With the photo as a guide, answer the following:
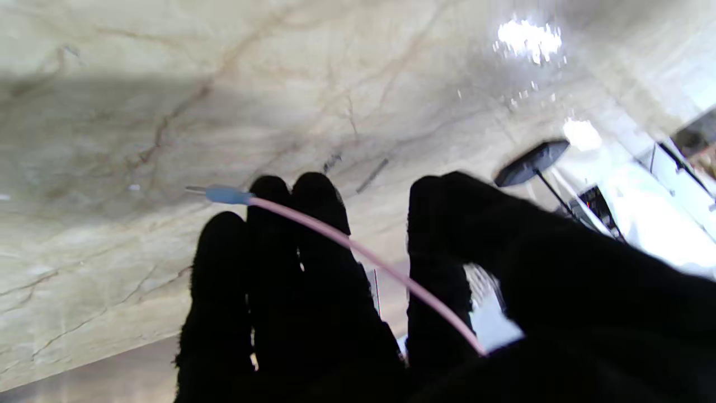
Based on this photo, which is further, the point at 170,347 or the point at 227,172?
the point at 170,347

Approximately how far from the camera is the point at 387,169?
0.261 m

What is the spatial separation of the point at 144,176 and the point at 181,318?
27.2 centimetres

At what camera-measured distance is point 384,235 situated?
1.348 ft

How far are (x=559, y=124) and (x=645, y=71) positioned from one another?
0.304 feet

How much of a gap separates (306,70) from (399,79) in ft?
0.189

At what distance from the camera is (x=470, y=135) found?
271 millimetres

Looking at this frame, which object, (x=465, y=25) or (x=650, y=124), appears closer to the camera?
(x=465, y=25)

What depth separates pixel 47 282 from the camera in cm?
20.2

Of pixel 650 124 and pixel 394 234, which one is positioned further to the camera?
pixel 650 124

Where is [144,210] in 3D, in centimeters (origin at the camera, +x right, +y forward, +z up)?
(-12.8, 18.2, -0.6)

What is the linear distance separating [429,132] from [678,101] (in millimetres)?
467

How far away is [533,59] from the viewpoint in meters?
0.213

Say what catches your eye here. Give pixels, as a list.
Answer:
- strand (358, 252)
- blue plug (224, 195)

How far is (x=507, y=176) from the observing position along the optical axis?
386 mm

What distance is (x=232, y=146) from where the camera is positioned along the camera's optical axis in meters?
0.168

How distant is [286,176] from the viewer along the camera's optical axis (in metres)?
0.210

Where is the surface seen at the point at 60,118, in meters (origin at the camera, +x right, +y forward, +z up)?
(-0.118, 0.119, 0.033)
